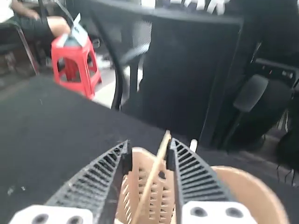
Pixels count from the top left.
Question: How far is pixel (x=105, y=87) from me, looking through this camera? [inches]
Answer: 60.4

Question: Any idea how far pixel (x=71, y=46) is from pixel (x=55, y=175)? [inches]
Answer: 42.4

Question: Pixel (x=71, y=46) vs pixel (x=205, y=150): is the first one nearer the camera?
Answer: no

Question: Between pixel (x=55, y=175) and pixel (x=111, y=80), how much farther out is the latter? [inches]
Answer: 48.6

Question: Between pixel (x=105, y=87) and pixel (x=111, y=80), how far is it? [inches]
Answer: 4.3

